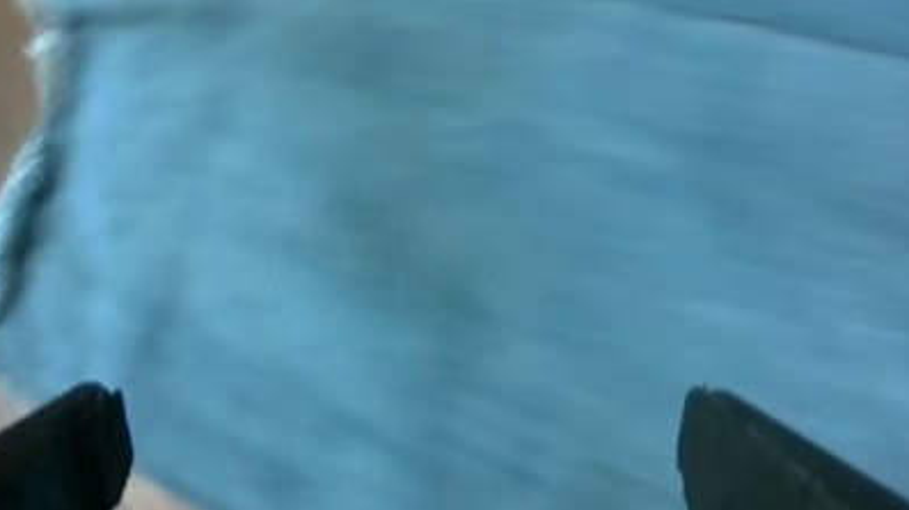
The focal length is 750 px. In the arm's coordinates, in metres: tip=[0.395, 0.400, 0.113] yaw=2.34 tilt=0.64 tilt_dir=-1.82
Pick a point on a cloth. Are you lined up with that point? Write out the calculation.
Cloth: pixel (580, 110)
Where the gripper would land if it went straight down: (563, 320)
Gap right in the picture ≈ 0.005 m
Gap up in the picture ≈ 0.059 m
Picture right, in the arm's axes = (cos(yaw), sin(yaw)) = (cos(2.34), sin(2.34)) = (-0.696, 0.718)
Picture up, in the arm's axes = (-sin(yaw), cos(yaw)) = (-0.718, -0.696)
Move = gap right * picture right + gap up * picture up = 0.005 * (-0.696, 0.718) + 0.059 * (-0.718, -0.696) = (-0.046, -0.037) m
Target = tip + move = (0.395, 0.400) + (-0.046, -0.037) = (0.349, 0.363) m
Distance to move = sqrt((-0.046)^2 + (-0.037)^2) = 0.059 m
Lined up (within 0.02 m)? 0.059 >= 0.02, so no
